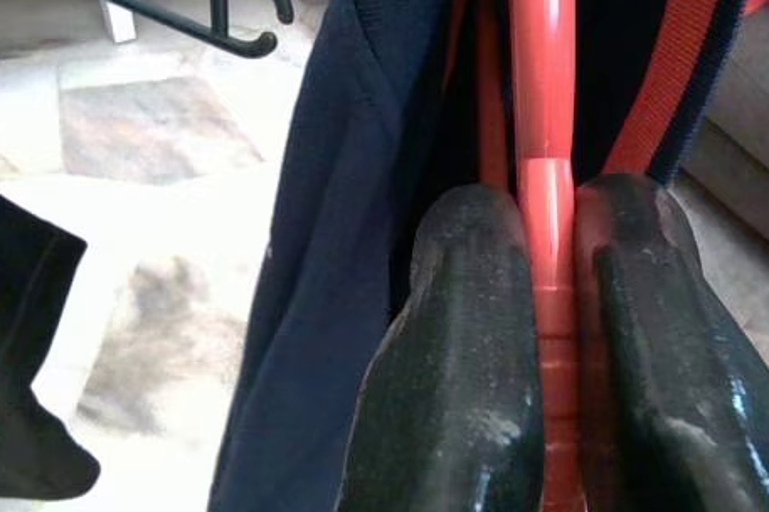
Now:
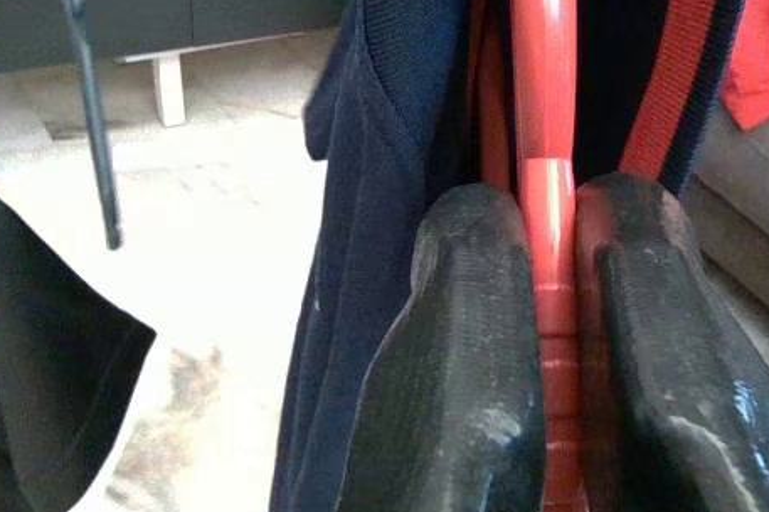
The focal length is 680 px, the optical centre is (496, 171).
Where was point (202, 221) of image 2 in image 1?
[160, 140]
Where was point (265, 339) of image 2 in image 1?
[231, 257]
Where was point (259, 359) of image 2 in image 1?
[226, 277]
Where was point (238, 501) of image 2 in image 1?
[211, 413]
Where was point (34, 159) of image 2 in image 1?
out of view
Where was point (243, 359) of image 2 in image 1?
[209, 277]
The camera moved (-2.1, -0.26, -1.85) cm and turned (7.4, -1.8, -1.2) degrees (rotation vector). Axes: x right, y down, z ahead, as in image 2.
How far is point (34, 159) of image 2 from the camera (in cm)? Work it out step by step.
Match in image 1: out of view, so can't triangulate
Depth by eye ≈ 114.9 cm
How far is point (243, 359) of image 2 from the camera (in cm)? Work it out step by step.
Match in image 1: (209, 277)
Lens distortion: small
Corrected for the turn = (209, 277) rotated by (-7.4, 1.8, 1.2) degrees = (223, 361)
Disparity in x = 223 - 243 = -20 px
Pixels from centre = 223 - 496 = -273 px
Depth = (focal length × move right - pixels from centre × move ahead) / disparity = (680 × (-2.1) - (-273) × (-1.85)) / (-20) = (-1428 - 505.05) / (-20) = -1933.05 / (-20) = 96.7 cm
